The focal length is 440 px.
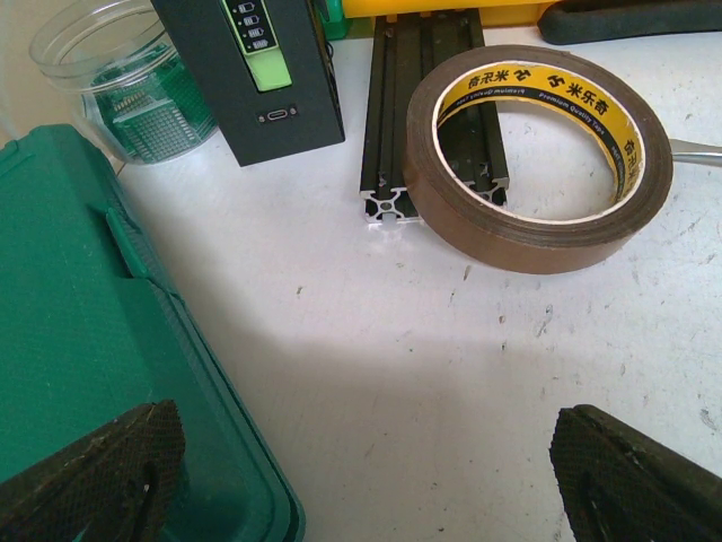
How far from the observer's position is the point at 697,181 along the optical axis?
176mm

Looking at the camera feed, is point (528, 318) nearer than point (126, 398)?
No

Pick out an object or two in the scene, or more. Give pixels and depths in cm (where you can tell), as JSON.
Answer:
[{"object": "clear jar", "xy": [119, 79]}, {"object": "green case", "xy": [67, 339], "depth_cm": 12.7}, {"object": "brown tape roll", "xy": [539, 158], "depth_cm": 19.9}, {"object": "black aluminium rail", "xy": [390, 113], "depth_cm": 20.9}]

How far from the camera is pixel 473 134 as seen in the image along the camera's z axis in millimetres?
190

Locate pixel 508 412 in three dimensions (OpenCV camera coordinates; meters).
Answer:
(0.045, 0.043, 0.139)

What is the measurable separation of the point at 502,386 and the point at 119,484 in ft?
0.366

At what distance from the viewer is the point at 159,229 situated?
219 mm

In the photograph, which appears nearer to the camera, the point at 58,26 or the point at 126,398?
the point at 126,398

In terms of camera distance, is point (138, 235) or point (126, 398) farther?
point (138, 235)

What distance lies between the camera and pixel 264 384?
16.1 centimetres

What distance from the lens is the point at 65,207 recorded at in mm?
165

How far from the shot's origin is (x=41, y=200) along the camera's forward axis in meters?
0.170

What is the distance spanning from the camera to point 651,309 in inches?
5.88

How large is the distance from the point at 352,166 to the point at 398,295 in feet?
0.262

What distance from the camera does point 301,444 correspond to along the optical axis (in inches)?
5.73

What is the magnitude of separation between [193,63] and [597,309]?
18.9 cm

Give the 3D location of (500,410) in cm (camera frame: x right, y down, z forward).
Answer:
(4.2, 4.3, 14.0)

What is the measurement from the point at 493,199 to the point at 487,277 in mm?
36
